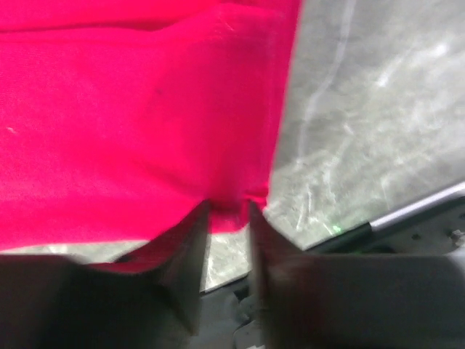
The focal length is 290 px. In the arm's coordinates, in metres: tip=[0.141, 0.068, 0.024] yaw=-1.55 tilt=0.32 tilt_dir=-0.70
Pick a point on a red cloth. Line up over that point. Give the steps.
Red cloth: pixel (141, 105)
Going straight down, the gripper lands at: (224, 196)
Gap right in the picture ≈ -0.034 m
Gap up in the picture ≈ 0.055 m
Picture right, in the arm's axes = (cos(yaw), sin(yaw)) = (cos(-1.55), sin(-1.55)) = (0.021, -1.000)
Picture up, in the arm's axes = (-sin(yaw), cos(yaw)) = (1.000, 0.021)
Move = gap right × picture right + gap up × picture up = -0.034 × (0.021, -1.000) + 0.055 × (1.000, 0.021) = (0.054, 0.035) m
Target = tip + move = (0.141, 0.068) + (0.054, 0.035) = (0.195, 0.103) m
Distance to move = √(0.054² + 0.035²) = 0.064 m
Lined up to begin with (within 0.02 m)? 0.064 ≥ 0.02, so no
